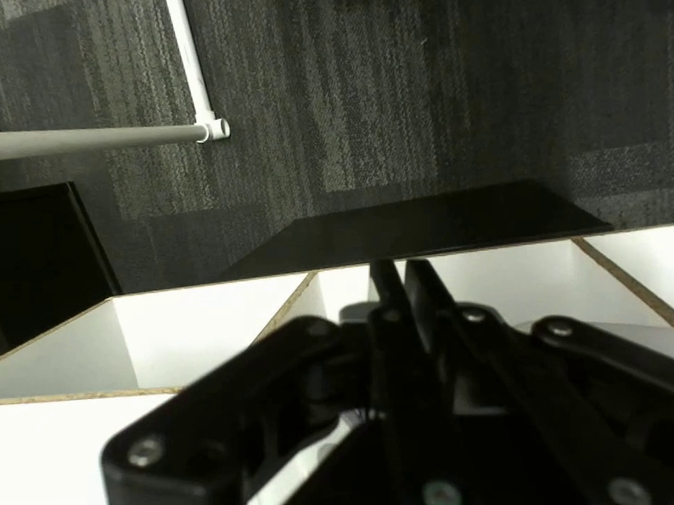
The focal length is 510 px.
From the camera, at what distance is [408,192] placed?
108.1 cm

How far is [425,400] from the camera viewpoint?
9.1 centimetres

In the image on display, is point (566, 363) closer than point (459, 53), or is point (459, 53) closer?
point (566, 363)

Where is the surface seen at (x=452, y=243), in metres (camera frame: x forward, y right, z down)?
(0.658, 0.145, -0.011)

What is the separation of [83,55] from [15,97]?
0.217 m

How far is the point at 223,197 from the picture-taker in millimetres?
1159

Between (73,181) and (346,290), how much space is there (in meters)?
0.900

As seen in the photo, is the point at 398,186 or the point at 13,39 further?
the point at 13,39

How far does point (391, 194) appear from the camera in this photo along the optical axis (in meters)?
1.090

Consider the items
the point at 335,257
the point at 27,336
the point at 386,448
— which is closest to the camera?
the point at 386,448

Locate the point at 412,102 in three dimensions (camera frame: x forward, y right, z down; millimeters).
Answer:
(1035, 149, -299)

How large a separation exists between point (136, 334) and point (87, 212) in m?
0.654

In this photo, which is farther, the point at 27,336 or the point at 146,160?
the point at 146,160

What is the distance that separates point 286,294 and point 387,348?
54.7cm

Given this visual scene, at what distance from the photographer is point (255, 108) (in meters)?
1.096

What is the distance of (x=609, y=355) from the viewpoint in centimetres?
11.3

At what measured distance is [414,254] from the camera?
0.635m

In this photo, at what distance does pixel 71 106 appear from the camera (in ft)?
3.876

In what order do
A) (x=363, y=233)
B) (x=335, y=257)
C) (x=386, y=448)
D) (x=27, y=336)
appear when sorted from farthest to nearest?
(x=27, y=336) → (x=363, y=233) → (x=335, y=257) → (x=386, y=448)

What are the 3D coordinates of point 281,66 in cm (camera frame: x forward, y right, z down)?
(106.5, -11.6, -38.5)

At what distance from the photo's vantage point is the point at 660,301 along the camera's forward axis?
370 mm

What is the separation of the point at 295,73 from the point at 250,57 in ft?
0.337

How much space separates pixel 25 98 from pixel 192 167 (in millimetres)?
451
